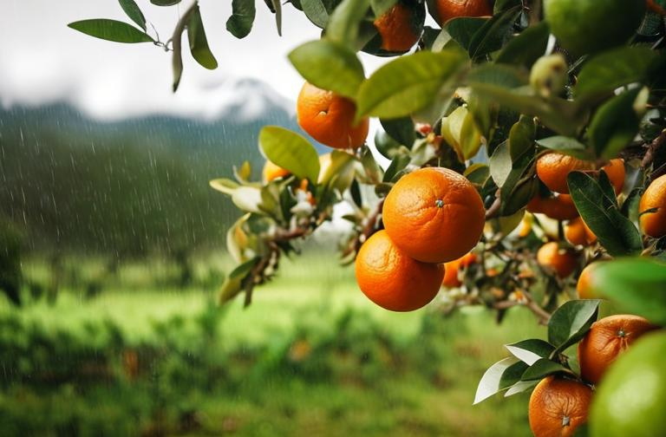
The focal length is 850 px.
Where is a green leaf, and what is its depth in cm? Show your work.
Location: (408, 84)
Endpoints: (357, 107), (465, 60)
Size in the image = sqrt((465 - 357)^2 + (107 - 60)^2) = 118 px
Physical size: about 6.3 cm
Depth = focal length * physical size / size in the image = 850 * 6.3 / 118 = 45.4 cm
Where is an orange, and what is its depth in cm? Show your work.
Location: (434, 215)
Endpoints: (384, 203), (483, 225)
Size in the image = sqrt((483 - 384)^2 + (225 - 203)^2) = 101 px
Physical size: about 7.7 cm
Depth = focal length * physical size / size in the image = 850 * 7.7 / 101 = 64.8 cm
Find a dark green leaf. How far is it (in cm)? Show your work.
Location: (111, 30)
Endpoints: (68, 24), (154, 40)
Size in the image = sqrt((154 - 68)^2 + (40 - 24)^2) = 87 px
Physical size: about 7.2 cm
Depth = focal length * physical size / size in the image = 850 * 7.2 / 87 = 70.3 cm
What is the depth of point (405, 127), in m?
0.651
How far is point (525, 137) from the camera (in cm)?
62.4
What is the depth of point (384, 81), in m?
0.459
